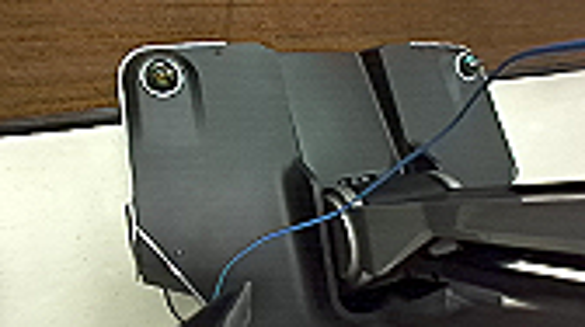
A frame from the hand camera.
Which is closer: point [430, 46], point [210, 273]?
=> Point [210, 273]
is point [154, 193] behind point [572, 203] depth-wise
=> Yes
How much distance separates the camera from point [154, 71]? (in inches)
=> 16.3 in
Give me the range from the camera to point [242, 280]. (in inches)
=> 15.2 in
